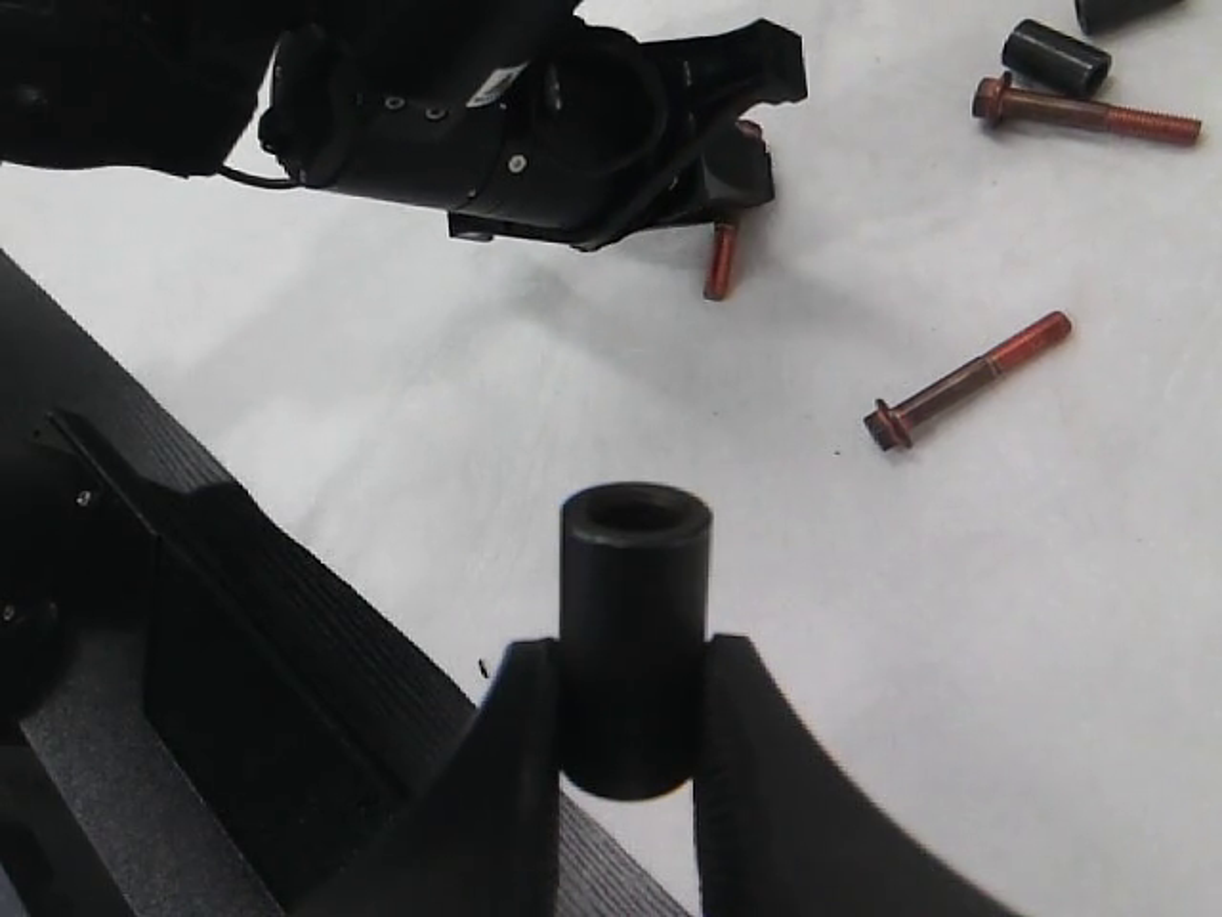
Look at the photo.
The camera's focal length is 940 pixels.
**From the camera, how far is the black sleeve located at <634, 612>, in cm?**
10

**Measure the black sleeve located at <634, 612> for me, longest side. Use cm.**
4

